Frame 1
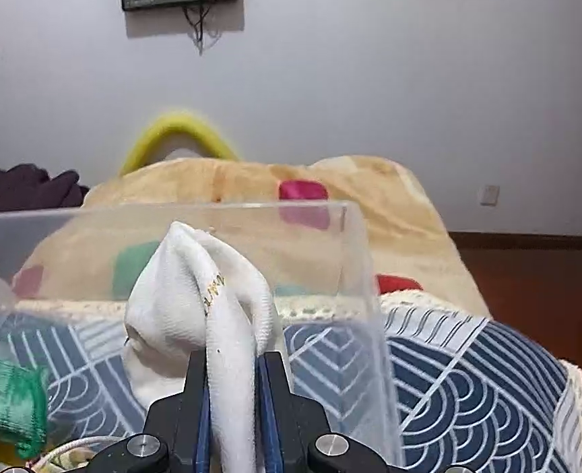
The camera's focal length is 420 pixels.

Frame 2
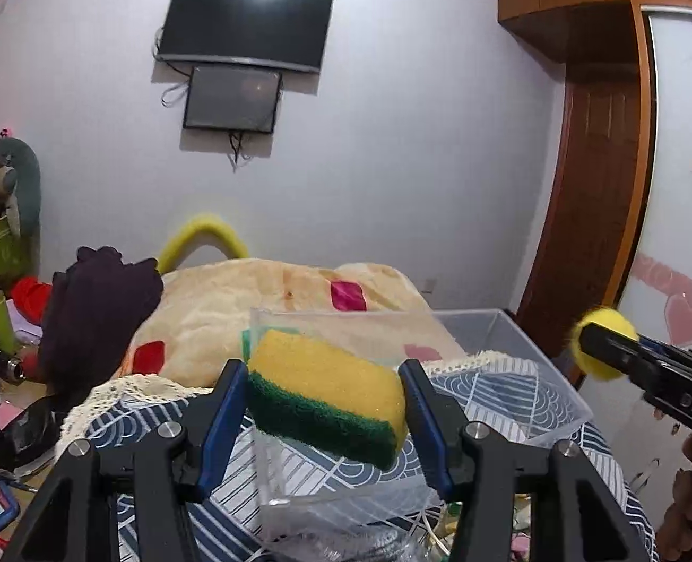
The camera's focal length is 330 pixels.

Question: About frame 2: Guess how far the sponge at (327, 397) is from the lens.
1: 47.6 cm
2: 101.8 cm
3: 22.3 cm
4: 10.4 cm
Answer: 4

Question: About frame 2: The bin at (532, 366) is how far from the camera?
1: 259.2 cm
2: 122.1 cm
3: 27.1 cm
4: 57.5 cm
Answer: 3

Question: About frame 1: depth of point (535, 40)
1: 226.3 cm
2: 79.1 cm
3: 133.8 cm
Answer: 3

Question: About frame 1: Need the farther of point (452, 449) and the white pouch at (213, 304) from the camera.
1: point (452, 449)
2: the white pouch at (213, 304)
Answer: 1

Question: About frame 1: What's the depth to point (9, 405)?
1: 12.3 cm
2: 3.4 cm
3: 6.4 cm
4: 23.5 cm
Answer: 1

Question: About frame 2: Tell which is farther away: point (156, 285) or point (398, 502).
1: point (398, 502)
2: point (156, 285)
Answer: 2

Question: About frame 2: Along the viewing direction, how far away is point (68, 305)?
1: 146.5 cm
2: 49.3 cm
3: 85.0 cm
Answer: 2

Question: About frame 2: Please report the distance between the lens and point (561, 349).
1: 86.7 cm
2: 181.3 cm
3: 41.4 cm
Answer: 2

